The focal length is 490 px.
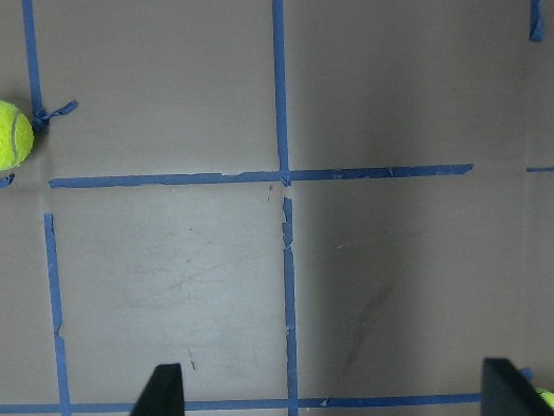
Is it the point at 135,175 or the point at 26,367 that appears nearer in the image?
the point at 135,175

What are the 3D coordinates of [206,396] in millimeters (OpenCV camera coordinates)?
(-74, 198, 521)

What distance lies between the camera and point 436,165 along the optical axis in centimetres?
47.5

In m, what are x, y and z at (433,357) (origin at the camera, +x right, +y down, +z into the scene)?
(0.162, 0.155, 0.504)

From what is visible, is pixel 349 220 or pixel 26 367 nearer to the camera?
pixel 349 220

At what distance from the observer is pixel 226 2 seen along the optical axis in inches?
18.10

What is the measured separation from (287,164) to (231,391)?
0.805 ft

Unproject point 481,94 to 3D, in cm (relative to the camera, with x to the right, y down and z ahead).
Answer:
(19.8, -11.0, 46.2)

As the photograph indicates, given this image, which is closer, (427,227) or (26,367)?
(427,227)

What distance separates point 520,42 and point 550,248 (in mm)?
205

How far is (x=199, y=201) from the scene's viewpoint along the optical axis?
1.608 feet

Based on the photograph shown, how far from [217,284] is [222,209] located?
78 millimetres

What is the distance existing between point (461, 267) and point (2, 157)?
1.462ft

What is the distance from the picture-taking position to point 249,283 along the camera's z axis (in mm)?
501

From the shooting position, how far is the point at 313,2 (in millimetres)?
456

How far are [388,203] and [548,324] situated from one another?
208 millimetres

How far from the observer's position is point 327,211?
0.486m

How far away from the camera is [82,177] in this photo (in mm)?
491

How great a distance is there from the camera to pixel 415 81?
46.4 cm

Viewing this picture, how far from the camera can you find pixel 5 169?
0.457 m

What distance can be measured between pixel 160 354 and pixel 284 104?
0.942ft
